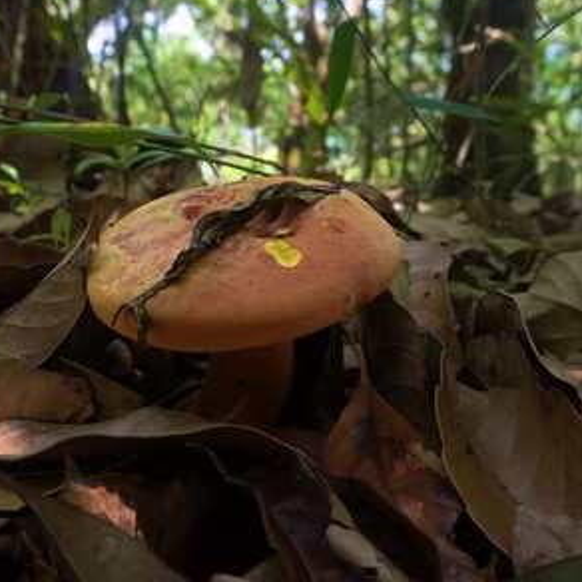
### Please estimate how far the dried brown leaf @ x=525, y=451 lies from the green leaf @ x=50, y=130.
A: 157 mm
B: 73 mm
C: 34 mm
D: 336 mm
A

### distance camera the dried brown leaf @ x=525, y=451
A: 314 mm
B: 155 mm
C: 38 mm
D: 76 mm
A

### Can you tell how far the green leaf @ x=50, y=130 is from the camera?
A: 134 mm
B: 285 mm
B

### The mushroom closer than 100 mm to the lens?
A: Yes
B: No
B

### The spot at pixel x=290, y=192 — depth?
A: 238 mm
B: 349 mm
B

### Camera distance of the spot at pixel x=172, y=288?
A: 1111 mm
B: 323 mm
C: 736 mm
D: 487 mm
B

